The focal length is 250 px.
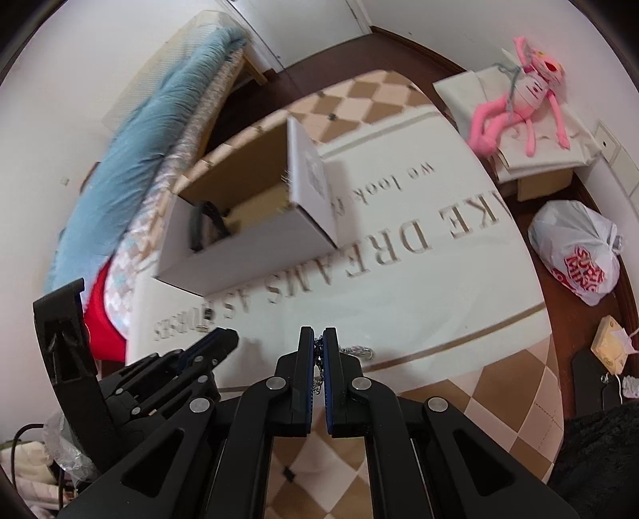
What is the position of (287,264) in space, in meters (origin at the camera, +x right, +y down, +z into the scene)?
(-0.027, -0.007, 0.222)

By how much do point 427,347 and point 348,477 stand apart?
11.8 centimetres

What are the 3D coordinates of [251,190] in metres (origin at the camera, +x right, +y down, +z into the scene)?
(-0.081, -0.099, 0.284)

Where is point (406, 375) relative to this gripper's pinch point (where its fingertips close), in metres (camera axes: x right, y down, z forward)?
(0.061, 0.036, 0.023)

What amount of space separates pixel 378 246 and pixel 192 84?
1.011 metres

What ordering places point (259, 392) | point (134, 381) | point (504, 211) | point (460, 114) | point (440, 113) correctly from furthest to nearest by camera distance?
point (460, 114), point (440, 113), point (504, 211), point (134, 381), point (259, 392)

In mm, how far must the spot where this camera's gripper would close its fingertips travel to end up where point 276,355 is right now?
91

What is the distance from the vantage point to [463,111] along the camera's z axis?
473 millimetres

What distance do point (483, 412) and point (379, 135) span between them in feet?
0.916

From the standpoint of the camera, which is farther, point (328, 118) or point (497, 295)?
point (328, 118)

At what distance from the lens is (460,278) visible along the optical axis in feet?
0.517

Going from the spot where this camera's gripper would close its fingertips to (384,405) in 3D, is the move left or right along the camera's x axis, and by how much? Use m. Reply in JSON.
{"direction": "right", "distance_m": 0.019}

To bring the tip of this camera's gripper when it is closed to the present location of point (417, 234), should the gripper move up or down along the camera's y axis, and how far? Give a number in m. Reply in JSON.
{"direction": "up", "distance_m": 0.066}

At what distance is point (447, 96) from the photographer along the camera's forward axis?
1.688ft

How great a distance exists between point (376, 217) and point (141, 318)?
1.322ft

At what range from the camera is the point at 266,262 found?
0.214 m

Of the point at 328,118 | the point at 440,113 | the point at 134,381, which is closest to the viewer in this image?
the point at 134,381

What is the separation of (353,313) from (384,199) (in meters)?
0.104

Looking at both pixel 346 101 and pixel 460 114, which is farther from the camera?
pixel 460 114

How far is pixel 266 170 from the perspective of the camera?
25.9cm

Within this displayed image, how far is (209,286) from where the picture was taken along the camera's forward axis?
0.246 m

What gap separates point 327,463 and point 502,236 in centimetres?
22.2

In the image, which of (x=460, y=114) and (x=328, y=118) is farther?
(x=460, y=114)

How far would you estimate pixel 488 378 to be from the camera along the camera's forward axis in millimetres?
125

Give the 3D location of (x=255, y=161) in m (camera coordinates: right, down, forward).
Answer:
(-0.068, -0.121, 0.246)

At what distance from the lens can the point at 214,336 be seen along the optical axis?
18.5 centimetres

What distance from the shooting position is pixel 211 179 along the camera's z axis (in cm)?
25.8
